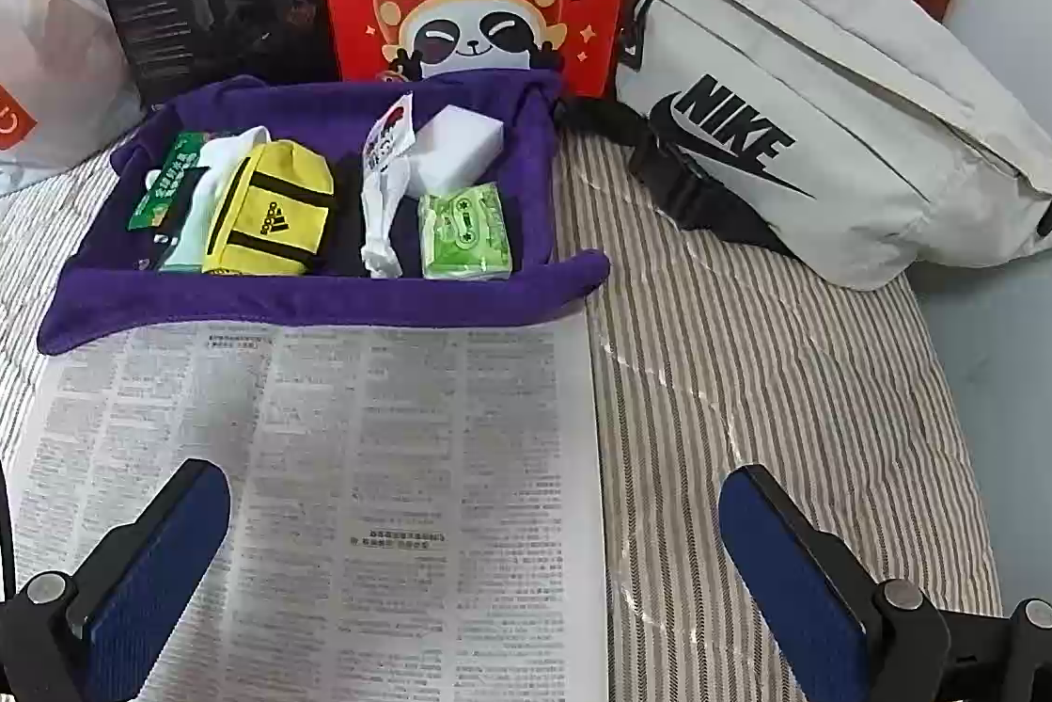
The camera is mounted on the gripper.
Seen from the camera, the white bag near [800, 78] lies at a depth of 313 millimetres.
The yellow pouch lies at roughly 374 millimetres from the camera.
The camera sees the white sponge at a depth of 405 millimetres.
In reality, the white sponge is 56 millimetres wide.
